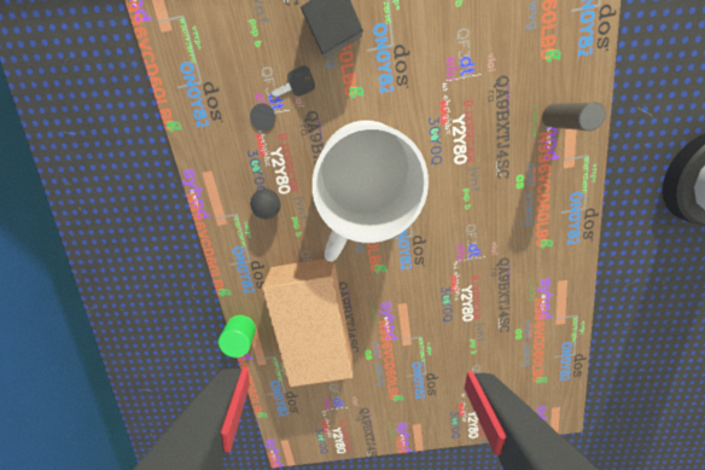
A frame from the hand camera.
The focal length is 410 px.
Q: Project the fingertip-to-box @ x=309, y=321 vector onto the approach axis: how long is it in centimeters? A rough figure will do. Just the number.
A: 25
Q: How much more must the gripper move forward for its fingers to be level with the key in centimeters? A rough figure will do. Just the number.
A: 31
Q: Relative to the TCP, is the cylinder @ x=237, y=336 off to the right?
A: no
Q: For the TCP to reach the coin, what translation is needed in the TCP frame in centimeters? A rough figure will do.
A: left: 7, then up: 6, then forward: 31
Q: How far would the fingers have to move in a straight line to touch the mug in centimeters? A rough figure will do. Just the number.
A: 31
